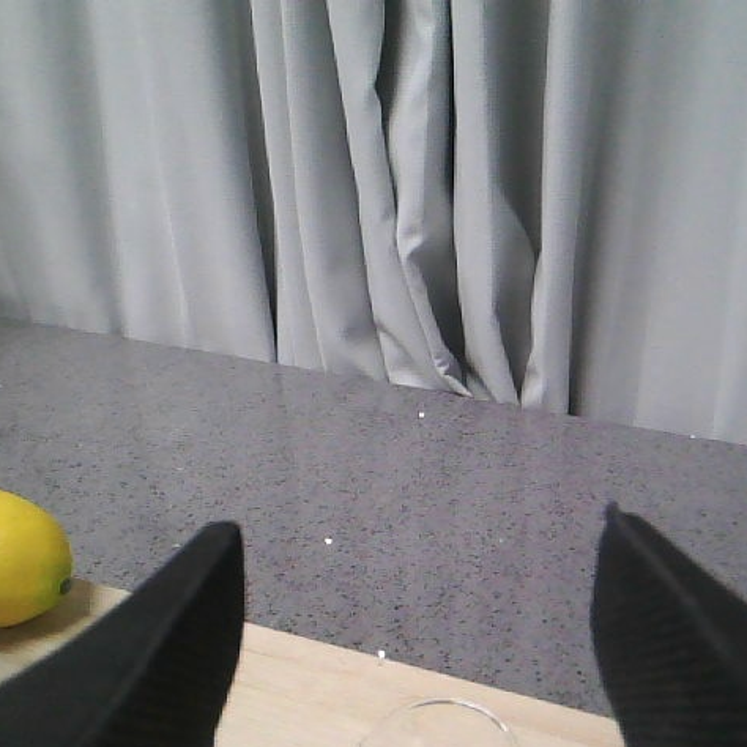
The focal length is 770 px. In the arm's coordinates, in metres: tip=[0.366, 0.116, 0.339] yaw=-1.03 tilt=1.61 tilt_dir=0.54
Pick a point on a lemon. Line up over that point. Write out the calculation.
Lemon: pixel (26, 544)
Spot straight below the gripper: below the picture
Offset right in the picture ≈ -0.195 m
Offset up in the picture ≈ 0.222 m
Picture right, in the arm's axes = (cos(yaw), sin(yaw)) = (cos(-1.03), sin(-1.03)) = (0.515, -0.857)
Picture up, in the arm's axes = (-sin(yaw), cos(yaw)) = (0.857, 0.515)
Move = offset right × picture right + offset up × picture up = -0.195 × (0.515, -0.857) + 0.222 × (0.857, 0.515) = (0.090, 0.281) m
Goal = tip + move = (0.366, 0.116) + (0.090, 0.281) = (0.456, 0.397) m
Distance to move = √(0.090² + 0.281²) = 0.295 m
Lined up already (within 0.02 m)? 0.295 ≥ 0.02, so no
